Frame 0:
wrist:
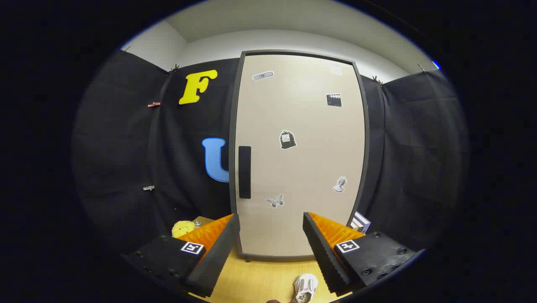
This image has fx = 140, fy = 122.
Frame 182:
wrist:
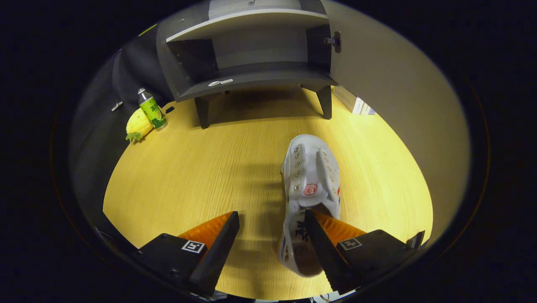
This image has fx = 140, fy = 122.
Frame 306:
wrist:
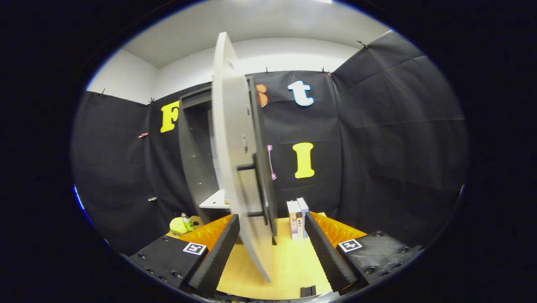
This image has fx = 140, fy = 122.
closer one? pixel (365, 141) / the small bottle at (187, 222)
The small bottle at (187, 222).

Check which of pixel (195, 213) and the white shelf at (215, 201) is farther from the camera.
Pixel (195, 213).

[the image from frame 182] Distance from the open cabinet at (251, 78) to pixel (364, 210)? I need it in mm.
Around 344 millimeters.

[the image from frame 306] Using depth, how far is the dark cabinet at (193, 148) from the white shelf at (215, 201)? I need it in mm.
Around 334 millimeters.

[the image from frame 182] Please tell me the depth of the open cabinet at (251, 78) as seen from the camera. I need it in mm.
Around 241 millimeters.

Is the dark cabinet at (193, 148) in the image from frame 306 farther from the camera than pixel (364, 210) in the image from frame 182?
Yes.

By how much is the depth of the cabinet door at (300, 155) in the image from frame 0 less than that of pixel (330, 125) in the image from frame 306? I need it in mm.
642 millimeters.

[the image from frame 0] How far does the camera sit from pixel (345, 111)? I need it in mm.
Around 301 millimeters.

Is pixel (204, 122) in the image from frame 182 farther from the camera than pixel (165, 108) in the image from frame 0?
No.

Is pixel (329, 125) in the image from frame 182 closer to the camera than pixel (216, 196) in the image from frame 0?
Yes.

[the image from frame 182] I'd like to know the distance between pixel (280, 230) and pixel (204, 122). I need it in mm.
Around 346 millimeters.

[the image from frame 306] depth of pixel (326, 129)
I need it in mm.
Around 967 millimeters.

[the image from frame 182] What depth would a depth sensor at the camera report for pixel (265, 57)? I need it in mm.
Around 396 millimeters.

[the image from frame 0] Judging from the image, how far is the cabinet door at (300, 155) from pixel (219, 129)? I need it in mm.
Around 616 millimeters.

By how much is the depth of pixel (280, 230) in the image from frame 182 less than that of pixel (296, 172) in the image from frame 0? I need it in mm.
165 millimeters.

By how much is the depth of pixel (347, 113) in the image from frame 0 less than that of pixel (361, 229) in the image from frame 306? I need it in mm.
460 millimeters.

